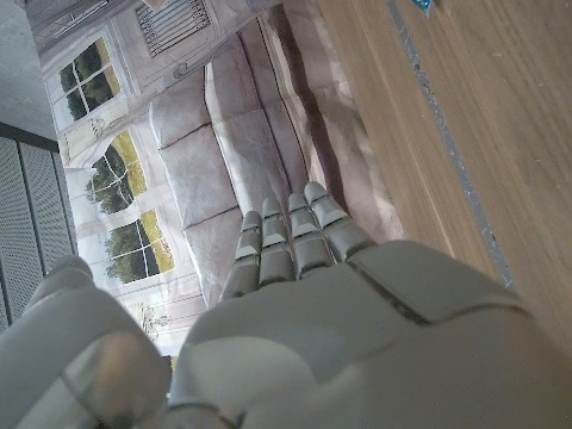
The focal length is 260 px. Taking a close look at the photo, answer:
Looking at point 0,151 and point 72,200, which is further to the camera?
point 0,151

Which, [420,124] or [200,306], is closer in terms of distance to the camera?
[420,124]

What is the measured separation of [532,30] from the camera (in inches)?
8.22

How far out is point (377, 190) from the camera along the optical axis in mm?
596

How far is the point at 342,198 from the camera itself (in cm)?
59.8

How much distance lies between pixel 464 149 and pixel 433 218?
0.470 feet

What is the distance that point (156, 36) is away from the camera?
0.698 m

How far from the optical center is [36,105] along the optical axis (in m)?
1.192

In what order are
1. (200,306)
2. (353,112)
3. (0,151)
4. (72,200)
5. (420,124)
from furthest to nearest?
(0,151), (72,200), (353,112), (200,306), (420,124)

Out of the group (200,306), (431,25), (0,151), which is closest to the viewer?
(431,25)

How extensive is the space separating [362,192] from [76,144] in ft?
2.642

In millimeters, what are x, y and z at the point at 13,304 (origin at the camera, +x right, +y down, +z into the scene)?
(-1212, 369, 1003)

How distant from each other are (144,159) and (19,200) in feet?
3.760

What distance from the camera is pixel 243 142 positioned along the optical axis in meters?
0.583

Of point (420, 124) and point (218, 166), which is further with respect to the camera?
point (218, 166)

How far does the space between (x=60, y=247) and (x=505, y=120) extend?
1.774m

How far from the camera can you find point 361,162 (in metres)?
0.599

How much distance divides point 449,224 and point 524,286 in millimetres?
115

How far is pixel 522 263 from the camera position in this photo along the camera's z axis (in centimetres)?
29.1

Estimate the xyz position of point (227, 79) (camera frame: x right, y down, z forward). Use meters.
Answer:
(-0.136, -0.281, 0.594)

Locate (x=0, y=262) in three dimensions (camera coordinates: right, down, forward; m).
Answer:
(-1.271, 0.197, 0.999)

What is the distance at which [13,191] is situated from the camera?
1141 millimetres

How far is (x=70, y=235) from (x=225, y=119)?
1.395 metres
